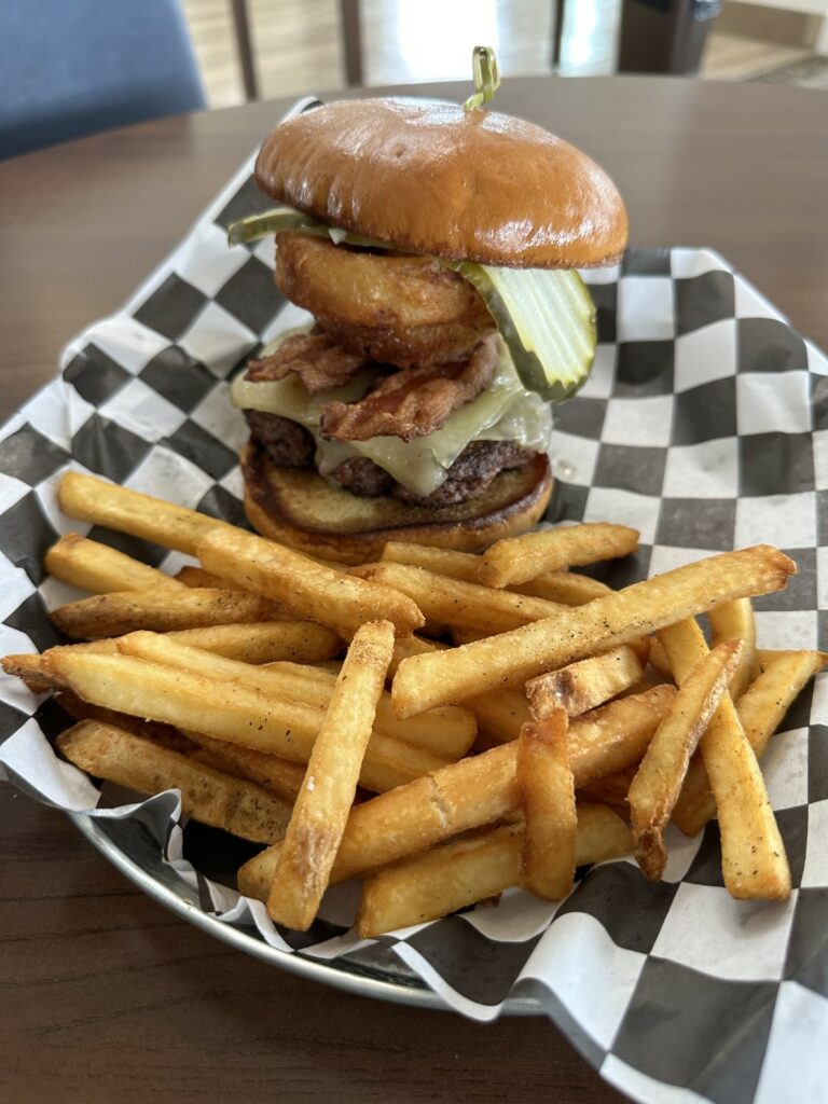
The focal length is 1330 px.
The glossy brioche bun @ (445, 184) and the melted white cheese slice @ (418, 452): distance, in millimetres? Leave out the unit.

79

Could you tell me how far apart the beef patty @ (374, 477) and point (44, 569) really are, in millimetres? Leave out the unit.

102

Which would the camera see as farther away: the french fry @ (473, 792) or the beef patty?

beef patty

